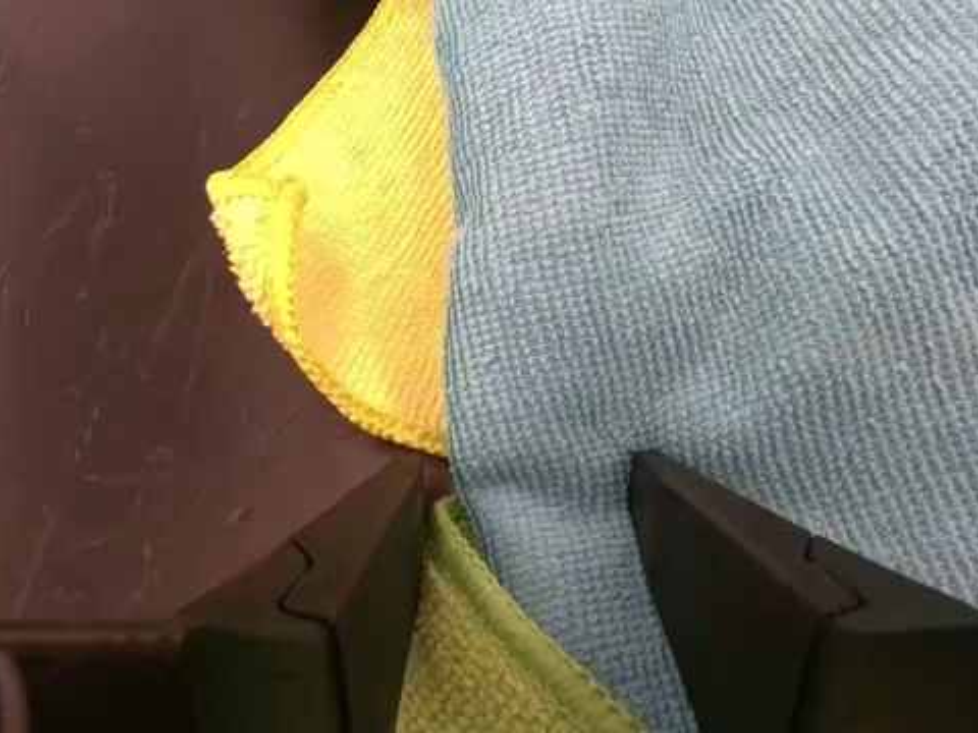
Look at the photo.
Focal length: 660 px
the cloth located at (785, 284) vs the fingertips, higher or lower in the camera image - higher
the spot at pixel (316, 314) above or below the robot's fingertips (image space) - above
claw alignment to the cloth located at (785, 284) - 40mm to the right, then 33mm up
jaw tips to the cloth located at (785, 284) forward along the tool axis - 8mm
